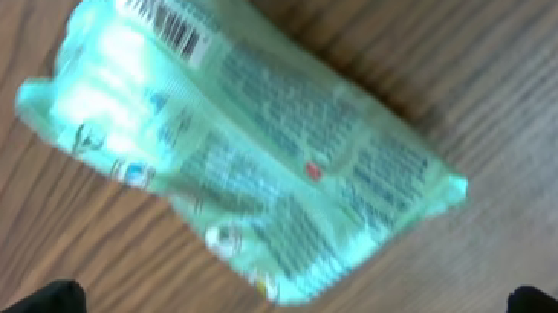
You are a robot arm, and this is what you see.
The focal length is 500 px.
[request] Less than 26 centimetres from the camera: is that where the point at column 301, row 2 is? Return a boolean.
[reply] true
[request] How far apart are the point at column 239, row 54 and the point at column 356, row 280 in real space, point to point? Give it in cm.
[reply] 11.0 centimetres
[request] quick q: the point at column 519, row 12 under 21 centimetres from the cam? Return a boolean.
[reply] true
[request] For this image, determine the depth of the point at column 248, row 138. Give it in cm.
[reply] 14.6 centimetres
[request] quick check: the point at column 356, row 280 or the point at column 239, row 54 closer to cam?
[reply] the point at column 239, row 54
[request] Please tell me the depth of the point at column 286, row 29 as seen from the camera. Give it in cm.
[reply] 15.5 centimetres
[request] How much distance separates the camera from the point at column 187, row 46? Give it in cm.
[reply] 13.8 centimetres
